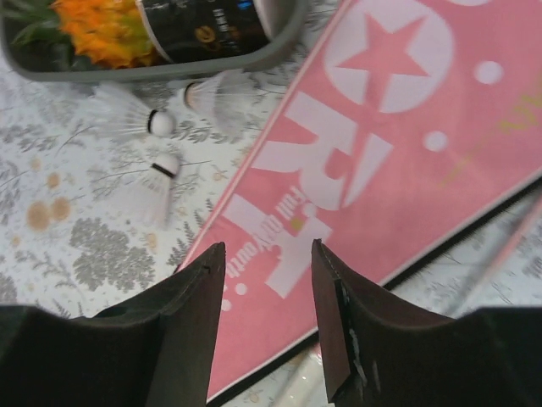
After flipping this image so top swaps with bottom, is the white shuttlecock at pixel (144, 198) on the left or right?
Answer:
left
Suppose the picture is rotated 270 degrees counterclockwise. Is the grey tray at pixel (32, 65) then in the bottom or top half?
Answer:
top
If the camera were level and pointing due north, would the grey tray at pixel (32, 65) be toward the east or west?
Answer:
west
